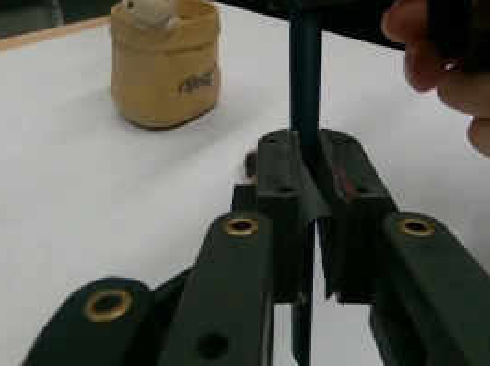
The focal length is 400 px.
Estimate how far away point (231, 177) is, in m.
0.26
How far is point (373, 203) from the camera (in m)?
0.08
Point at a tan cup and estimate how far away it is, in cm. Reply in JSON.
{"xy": [166, 76], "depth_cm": 27.2}
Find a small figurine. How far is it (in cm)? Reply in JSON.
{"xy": [150, 4], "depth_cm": 23.9}
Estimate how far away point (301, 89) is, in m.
0.09
